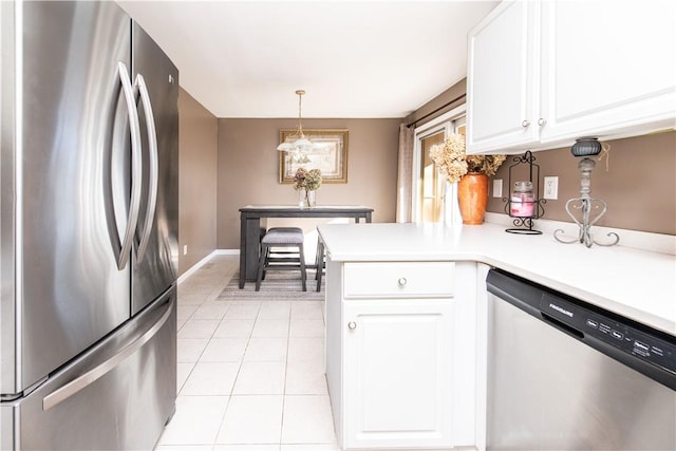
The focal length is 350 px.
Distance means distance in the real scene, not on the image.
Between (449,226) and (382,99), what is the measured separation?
2908mm

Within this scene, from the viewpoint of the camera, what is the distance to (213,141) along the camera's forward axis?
17.9 ft

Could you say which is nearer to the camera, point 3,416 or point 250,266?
point 3,416

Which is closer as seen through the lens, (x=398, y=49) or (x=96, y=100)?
(x=96, y=100)

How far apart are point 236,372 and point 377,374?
3.71 feet

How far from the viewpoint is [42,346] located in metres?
0.78

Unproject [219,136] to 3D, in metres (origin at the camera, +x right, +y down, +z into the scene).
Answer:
(-1.94, -1.45, 5.67)

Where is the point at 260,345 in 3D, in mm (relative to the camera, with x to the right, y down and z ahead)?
(-539, 836, 2408)

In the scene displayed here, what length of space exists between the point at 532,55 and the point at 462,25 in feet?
4.57

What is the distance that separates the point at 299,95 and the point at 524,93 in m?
3.37

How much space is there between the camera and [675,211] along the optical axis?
122 cm

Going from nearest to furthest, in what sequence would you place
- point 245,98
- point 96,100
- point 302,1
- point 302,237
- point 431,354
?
1. point 96,100
2. point 431,354
3. point 302,1
4. point 302,237
5. point 245,98

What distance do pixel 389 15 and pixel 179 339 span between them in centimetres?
271

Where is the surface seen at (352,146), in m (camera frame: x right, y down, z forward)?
(0.24, -1.31, 5.73)

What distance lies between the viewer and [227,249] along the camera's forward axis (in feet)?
19.0

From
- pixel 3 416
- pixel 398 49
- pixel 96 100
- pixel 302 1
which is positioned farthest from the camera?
pixel 398 49

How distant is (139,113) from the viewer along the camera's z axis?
1.15m

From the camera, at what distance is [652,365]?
64cm

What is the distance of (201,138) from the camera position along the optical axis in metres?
4.78

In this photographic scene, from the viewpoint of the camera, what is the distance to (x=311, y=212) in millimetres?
3912

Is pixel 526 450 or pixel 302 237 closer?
pixel 526 450

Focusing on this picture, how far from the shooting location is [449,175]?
2135mm

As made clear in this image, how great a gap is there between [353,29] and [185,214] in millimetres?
2883
